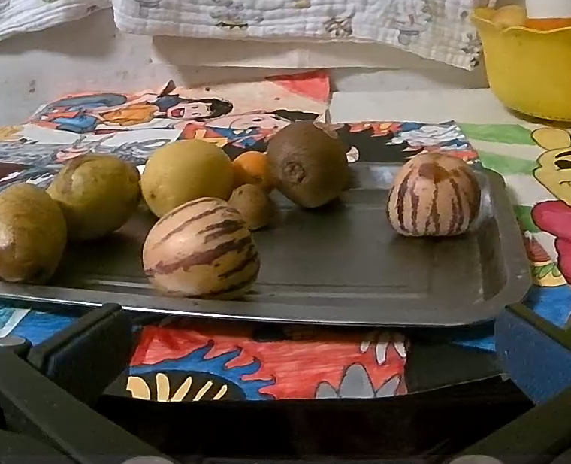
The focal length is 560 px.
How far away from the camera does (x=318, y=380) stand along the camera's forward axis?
0.213 m

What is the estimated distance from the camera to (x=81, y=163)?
33.4 cm

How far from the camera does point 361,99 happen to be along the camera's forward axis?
2.082 ft

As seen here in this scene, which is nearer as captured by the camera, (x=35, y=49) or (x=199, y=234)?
(x=199, y=234)

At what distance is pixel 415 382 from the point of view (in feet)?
0.672

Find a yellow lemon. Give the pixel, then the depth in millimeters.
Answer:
[187,178], 338 millimeters

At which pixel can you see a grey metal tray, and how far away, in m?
(382, 280), 0.279 m

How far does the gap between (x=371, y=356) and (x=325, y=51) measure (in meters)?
0.495

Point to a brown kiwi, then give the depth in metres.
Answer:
(307, 164), 0.346 metres

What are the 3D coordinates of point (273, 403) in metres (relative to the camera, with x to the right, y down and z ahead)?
(-0.005, 0.064, 0.204)

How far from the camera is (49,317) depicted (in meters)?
0.268

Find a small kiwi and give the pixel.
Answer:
(252,204)

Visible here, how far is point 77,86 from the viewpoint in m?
0.719

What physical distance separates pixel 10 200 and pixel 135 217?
3.84 inches

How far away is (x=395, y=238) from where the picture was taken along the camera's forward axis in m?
0.320

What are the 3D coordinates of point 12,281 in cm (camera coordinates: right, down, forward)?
(-14.8, 3.0, 27.9)

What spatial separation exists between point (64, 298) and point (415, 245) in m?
0.188

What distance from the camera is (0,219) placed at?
0.909 feet

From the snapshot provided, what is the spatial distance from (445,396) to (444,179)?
0.133 meters

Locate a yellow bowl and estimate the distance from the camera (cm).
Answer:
(569, 75), 44.8 cm

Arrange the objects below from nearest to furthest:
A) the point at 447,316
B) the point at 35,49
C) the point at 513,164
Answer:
the point at 447,316 → the point at 513,164 → the point at 35,49

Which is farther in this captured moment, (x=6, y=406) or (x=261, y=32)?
(x=261, y=32)
